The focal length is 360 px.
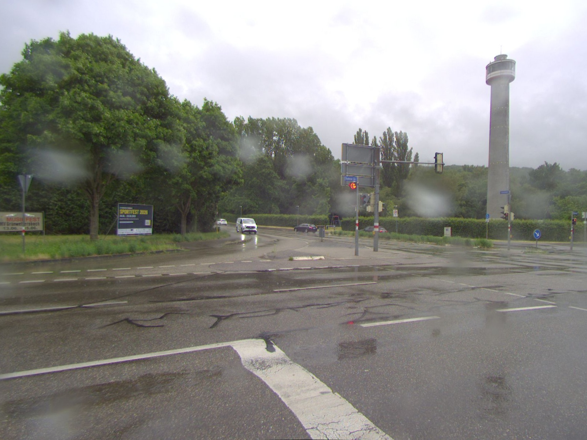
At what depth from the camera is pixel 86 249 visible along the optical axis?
15.2 metres

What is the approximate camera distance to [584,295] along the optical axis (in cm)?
757

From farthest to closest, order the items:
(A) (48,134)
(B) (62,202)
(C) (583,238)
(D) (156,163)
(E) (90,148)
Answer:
(C) (583,238)
(B) (62,202)
(D) (156,163)
(E) (90,148)
(A) (48,134)

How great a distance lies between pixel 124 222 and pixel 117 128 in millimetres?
9410

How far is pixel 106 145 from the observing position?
18619 millimetres

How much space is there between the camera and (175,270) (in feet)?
37.0

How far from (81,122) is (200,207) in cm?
2965

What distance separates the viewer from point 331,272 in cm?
1100

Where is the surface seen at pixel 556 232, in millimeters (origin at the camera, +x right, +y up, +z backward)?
(33902, -1582, -45008)

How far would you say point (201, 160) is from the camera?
2851 cm

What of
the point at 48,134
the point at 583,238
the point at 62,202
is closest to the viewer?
the point at 48,134

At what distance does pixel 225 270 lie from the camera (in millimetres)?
11357

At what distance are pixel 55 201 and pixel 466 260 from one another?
38382 mm

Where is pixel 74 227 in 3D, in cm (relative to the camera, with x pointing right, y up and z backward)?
(-2286, -79, -3893)

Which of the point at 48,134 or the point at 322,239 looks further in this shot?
the point at 322,239

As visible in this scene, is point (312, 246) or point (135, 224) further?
point (135, 224)

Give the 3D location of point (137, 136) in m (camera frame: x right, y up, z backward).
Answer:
(-8.42, 4.32, -19.94)

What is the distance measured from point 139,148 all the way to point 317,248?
10933 mm

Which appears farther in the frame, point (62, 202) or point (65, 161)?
point (62, 202)

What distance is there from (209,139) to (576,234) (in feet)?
158

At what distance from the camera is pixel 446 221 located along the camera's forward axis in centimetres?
5026

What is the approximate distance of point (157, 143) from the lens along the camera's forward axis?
21068 millimetres

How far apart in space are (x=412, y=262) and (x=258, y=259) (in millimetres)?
6185
